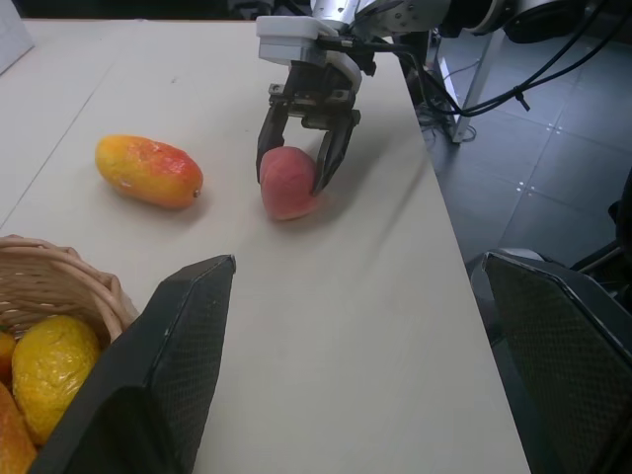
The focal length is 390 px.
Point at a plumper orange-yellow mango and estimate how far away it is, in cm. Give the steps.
Pixel: (148, 170)
Opposite edges: (96, 153), (201, 187)
Size in pixels = sqrt((201 - 96)^2 + (187 - 153)^2) = 110 px
Physical size: about 9.7 cm
Distance = focal length * physical size / size in pixels = 390 * 9.7 / 110 = 34.4 cm
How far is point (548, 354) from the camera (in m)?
0.073
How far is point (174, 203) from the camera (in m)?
0.330
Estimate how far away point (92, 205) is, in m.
0.344
